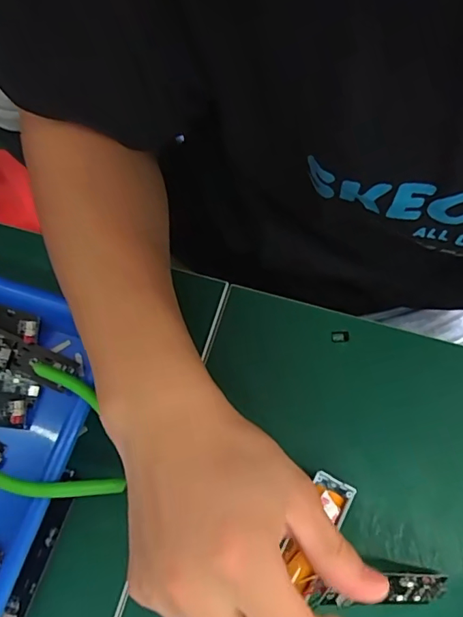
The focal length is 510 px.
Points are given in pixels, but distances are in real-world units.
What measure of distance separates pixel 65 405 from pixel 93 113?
186 millimetres

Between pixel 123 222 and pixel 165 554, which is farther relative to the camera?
pixel 123 222

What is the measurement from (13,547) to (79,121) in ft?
0.866

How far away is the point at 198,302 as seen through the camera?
371mm

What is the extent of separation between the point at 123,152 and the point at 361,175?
0.147 m

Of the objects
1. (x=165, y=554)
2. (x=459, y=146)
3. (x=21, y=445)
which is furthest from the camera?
(x=21, y=445)

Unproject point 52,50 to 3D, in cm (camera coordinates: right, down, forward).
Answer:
(-8.9, -13.1, 27.5)

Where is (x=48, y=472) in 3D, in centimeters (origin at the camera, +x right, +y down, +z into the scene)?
(-11.7, 10.7, 34.0)

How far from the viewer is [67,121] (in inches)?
12.40

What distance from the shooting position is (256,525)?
0.205 metres

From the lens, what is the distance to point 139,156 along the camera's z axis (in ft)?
1.089

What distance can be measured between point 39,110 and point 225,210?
142 millimetres

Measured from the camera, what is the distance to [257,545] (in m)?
0.199

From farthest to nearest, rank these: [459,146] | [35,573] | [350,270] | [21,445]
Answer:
1. [350,270]
2. [21,445]
3. [35,573]
4. [459,146]

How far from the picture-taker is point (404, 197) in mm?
295

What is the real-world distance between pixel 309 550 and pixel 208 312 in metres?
0.187

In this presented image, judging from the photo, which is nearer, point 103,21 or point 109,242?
point 103,21

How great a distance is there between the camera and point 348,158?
0.276 meters

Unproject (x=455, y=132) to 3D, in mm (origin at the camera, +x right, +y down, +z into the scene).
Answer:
(112, -87, 248)

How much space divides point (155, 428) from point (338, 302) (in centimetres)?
25.6

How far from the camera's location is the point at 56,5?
25.6cm

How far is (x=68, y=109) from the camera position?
0.308 m
